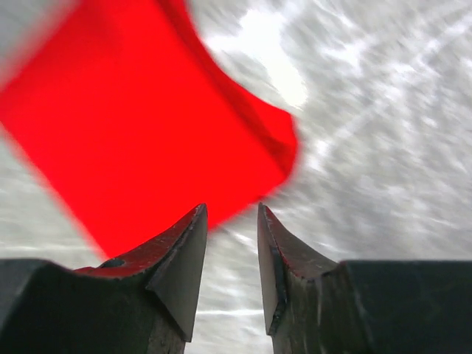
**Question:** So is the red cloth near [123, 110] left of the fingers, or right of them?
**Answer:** left

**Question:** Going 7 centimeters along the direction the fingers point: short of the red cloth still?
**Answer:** yes

